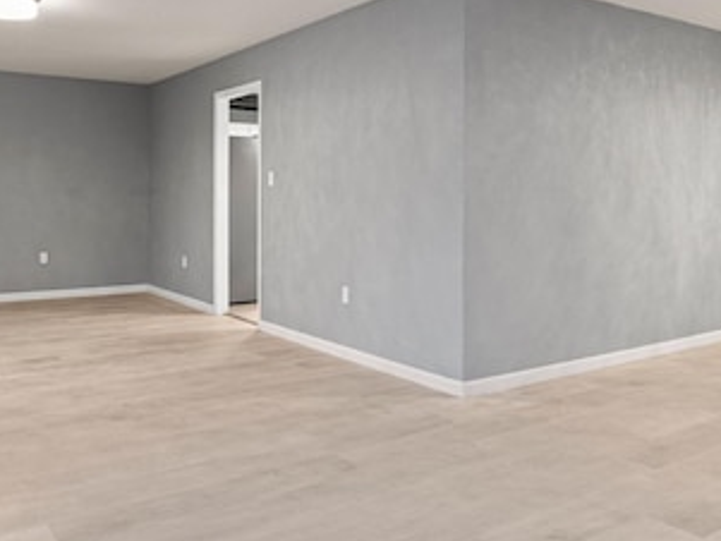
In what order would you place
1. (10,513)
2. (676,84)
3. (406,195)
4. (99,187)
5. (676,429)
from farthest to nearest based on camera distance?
(99,187) → (676,84) → (406,195) → (676,429) → (10,513)

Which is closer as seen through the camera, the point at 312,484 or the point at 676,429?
the point at 312,484

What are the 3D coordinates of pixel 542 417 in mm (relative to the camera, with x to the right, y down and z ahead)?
(979, 778, 4002)

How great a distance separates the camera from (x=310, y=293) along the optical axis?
5643mm

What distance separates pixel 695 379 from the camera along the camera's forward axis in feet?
15.9

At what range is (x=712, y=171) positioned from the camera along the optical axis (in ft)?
19.3

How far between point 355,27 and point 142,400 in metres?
2.90

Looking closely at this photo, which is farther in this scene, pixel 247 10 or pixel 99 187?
pixel 99 187

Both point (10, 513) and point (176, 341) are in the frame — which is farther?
point (176, 341)

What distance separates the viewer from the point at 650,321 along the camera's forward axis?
215 inches

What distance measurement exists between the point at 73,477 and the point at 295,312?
288cm

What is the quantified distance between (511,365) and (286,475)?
192cm

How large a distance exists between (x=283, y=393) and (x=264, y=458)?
104 cm

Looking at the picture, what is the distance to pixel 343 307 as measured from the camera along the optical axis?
17.3 feet

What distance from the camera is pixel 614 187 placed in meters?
5.12

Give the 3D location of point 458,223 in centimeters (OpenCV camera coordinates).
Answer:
(58, -29, 429)

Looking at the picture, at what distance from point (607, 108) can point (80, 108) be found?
19.6ft

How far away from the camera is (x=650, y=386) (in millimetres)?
4655

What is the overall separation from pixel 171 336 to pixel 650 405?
147 inches

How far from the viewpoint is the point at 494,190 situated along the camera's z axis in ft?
14.4

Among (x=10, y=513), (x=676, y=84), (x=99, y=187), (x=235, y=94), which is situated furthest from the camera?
(x=99, y=187)

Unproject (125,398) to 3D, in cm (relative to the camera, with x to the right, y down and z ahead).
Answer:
(-138, 74, 424)

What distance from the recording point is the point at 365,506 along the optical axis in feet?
9.44
